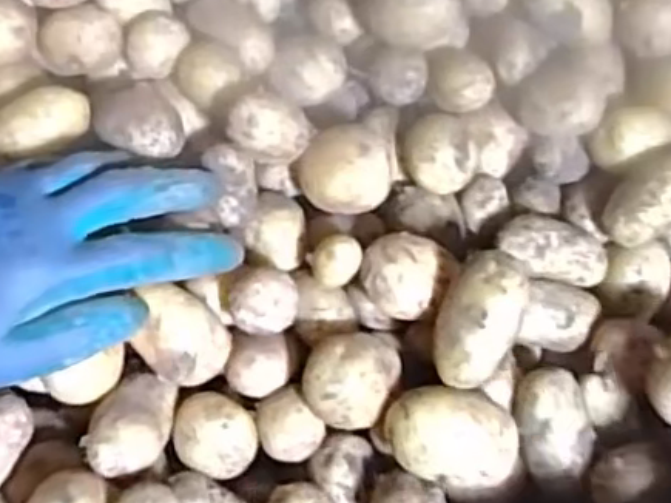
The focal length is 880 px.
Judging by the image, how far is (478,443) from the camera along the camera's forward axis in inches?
15.94

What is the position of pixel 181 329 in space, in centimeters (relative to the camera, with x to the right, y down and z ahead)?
(-7.5, 3.8, 43.2)

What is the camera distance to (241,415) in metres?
0.440

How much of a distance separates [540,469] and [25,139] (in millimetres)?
312

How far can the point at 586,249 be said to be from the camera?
45.7 cm

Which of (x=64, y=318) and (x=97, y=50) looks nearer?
(x=64, y=318)

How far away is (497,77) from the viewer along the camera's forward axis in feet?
1.592

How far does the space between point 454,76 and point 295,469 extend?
0.227 meters

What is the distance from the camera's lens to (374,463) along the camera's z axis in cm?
44.0

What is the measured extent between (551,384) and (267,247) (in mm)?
164

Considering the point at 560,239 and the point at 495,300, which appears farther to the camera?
the point at 560,239

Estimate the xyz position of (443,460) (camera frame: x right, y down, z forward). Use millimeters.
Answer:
(50, 97, 407)

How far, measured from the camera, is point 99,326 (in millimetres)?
416

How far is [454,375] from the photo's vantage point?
417 millimetres

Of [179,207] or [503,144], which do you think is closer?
[179,207]

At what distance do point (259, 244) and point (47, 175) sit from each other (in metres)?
0.113

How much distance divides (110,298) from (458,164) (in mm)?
190

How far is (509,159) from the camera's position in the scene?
0.496m

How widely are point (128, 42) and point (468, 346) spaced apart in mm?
242

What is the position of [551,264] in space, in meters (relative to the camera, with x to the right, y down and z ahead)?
(0.113, 0.007, 0.457)

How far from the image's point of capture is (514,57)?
0.486 meters
